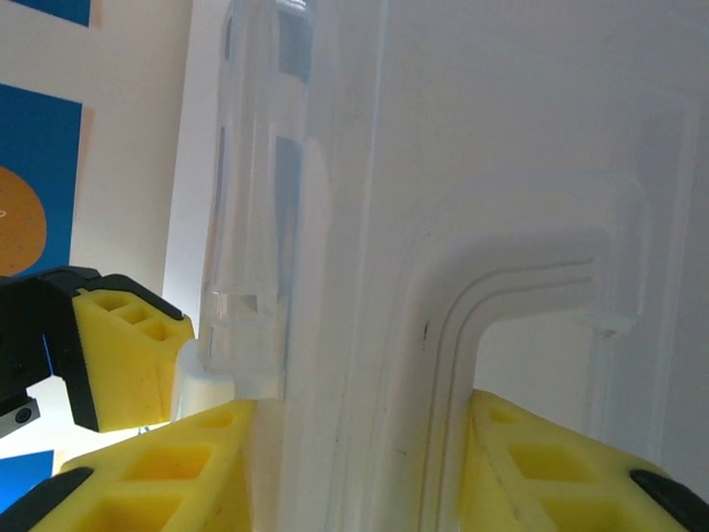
[request] Camera-to-spot at (513,477) range?
A: 0.129 metres
B: 0.062 metres
[reply] B
[request] From where the camera sits, does the spot at (58,201) lie nearer than the spot at (453,505)?
A: No
B: Yes
[reply] A
[request] I'd like the distance from the camera to the spot at (16,171).
A: 0.599 metres
B: 0.376 metres
[reply] A
[request] What's the range from the camera to the spot at (168,109)?
A: 0.387 metres
B: 0.211 metres
C: 1.302 metres
D: 0.709 metres
[reply] D
[request] Could you estimate how far the spot at (132,412) is from the camera?
A: 0.084 metres
B: 0.165 metres
[reply] B
[request] Looking at this photo, what's the depth of the spot at (59,201)?
A: 1.085 metres
B: 3.170 metres
C: 1.855 metres
D: 0.635 metres
[reply] D
